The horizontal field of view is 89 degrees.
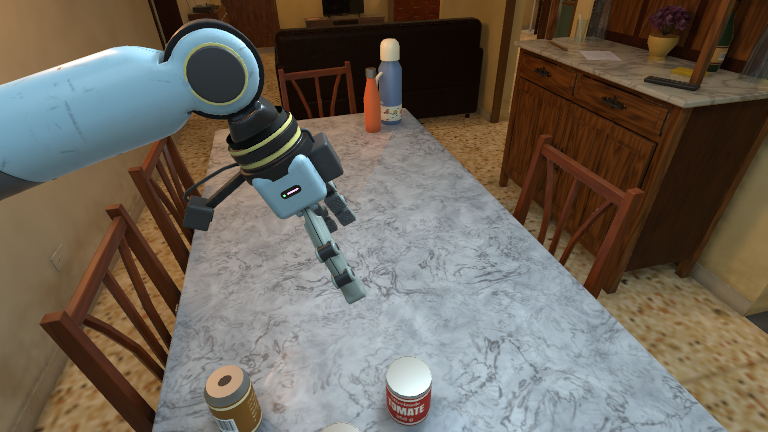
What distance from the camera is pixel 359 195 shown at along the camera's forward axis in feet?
4.144

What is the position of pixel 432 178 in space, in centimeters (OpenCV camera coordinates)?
(16.6, -12.8, 134.5)

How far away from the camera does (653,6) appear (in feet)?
6.286

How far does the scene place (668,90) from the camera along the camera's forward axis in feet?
4.733

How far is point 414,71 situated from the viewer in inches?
137.63

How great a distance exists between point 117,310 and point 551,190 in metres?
1.987

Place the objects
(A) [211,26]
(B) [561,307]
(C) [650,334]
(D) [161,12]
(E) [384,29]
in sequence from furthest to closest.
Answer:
(D) [161,12] → (E) [384,29] → (C) [650,334] → (B) [561,307] → (A) [211,26]

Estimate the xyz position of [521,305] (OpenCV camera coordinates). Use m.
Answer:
(0.300, 0.195, 0.859)

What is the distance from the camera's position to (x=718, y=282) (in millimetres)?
1847

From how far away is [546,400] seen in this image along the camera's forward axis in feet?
2.222

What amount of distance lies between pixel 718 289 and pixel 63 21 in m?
3.518

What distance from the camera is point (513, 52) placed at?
3480mm

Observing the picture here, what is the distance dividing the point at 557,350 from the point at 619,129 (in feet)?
4.156

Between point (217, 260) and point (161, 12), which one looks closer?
point (217, 260)

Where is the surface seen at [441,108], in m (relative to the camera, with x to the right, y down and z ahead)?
(0.549, -1.027, 3.759)

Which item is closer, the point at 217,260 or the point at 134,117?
the point at 134,117

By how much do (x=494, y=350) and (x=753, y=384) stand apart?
1445 mm

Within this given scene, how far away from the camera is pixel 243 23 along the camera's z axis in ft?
22.469

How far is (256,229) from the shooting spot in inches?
44.11

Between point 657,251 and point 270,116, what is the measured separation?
6.705 feet

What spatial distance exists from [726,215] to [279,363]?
6.699 feet

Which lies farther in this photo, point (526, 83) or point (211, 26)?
point (526, 83)

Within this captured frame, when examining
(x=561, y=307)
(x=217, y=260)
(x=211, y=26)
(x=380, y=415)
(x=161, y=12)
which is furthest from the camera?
(x=161, y=12)
